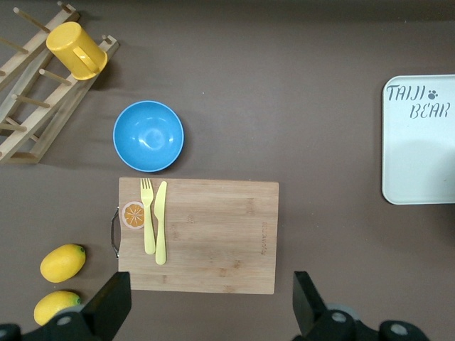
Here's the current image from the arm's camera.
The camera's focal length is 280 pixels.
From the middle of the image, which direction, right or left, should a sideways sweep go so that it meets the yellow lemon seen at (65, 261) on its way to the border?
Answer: left
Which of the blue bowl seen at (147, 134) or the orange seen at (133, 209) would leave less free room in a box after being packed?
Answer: the blue bowl
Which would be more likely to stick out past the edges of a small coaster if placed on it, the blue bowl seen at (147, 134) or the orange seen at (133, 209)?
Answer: the blue bowl
